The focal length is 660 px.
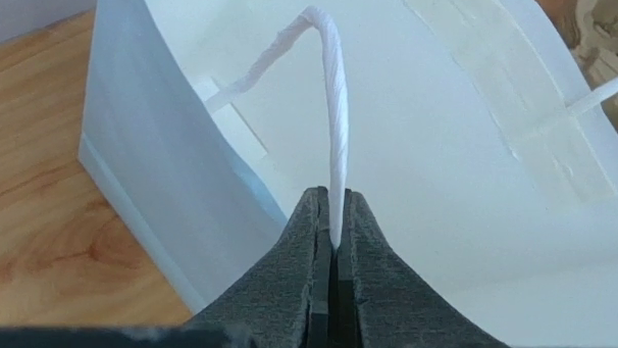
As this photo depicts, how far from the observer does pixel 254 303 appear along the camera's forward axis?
84 millimetres

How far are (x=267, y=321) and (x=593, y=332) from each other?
7.38 inches

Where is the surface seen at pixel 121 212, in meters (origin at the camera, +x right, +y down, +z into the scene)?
(-0.117, 0.024, 0.423)

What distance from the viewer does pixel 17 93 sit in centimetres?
43.9

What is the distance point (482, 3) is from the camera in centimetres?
24.9

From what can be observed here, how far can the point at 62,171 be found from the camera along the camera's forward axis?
1.430ft

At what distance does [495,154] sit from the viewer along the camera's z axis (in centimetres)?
27.2

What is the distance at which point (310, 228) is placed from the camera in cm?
11.6

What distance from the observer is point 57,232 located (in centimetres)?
42.6

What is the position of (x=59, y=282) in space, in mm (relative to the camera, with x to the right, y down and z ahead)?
(-153, 66, 419)

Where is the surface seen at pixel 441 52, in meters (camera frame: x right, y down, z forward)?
(0.053, -0.049, 0.263)

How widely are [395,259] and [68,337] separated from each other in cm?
7.2

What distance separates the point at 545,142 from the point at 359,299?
7.72 inches

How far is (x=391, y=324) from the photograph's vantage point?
7.7cm

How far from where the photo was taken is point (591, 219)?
0.26 metres

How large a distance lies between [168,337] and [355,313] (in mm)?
50

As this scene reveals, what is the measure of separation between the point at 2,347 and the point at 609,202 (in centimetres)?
25.3
